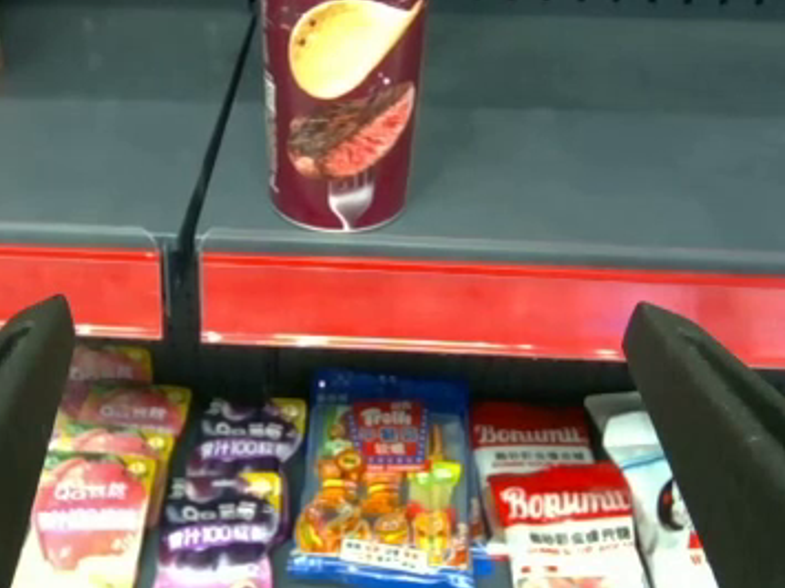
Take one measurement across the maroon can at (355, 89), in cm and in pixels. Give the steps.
Actual size ≈ 5.9 cm
Opposite edges: (266, 89), (416, 89)
Size in the image = 416 − 266 = 150 px
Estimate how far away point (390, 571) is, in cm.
60.9
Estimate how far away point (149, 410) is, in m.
0.72
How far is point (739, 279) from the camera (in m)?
0.30
